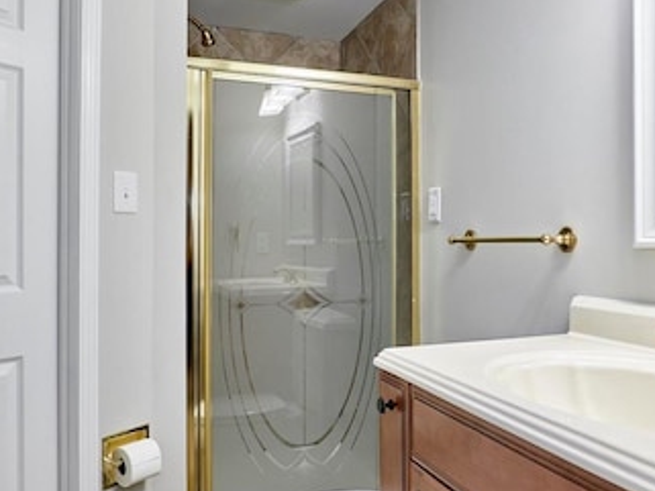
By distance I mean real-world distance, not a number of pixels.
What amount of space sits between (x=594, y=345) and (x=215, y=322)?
1189mm

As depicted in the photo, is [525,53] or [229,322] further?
[229,322]

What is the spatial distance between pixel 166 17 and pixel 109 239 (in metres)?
0.70

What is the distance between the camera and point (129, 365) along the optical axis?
172cm

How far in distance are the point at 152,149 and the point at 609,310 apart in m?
1.30

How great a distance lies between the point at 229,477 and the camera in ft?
6.62

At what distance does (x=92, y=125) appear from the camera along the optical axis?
1604 millimetres

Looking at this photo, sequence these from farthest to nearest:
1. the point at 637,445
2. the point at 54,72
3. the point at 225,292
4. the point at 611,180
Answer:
the point at 225,292 → the point at 54,72 → the point at 611,180 → the point at 637,445

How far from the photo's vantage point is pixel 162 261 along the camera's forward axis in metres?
1.81

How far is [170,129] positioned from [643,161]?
1281 mm

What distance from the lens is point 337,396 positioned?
86.1 inches

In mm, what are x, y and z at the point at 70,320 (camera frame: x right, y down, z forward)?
(-690, 203, 1588)

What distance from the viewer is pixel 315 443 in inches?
84.8

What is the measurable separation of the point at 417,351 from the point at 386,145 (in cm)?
123

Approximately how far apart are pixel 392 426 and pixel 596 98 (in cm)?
89

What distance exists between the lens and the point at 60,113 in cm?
161

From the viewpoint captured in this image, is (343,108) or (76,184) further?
(343,108)

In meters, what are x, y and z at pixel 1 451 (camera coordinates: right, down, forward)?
(-0.83, 0.53, 1.50)

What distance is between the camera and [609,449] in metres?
0.64

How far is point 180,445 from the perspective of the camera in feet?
5.97

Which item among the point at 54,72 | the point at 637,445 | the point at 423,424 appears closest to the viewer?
the point at 637,445

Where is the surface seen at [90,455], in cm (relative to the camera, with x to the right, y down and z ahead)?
(-64, 57, 159)

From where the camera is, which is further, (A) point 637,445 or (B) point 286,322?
(B) point 286,322
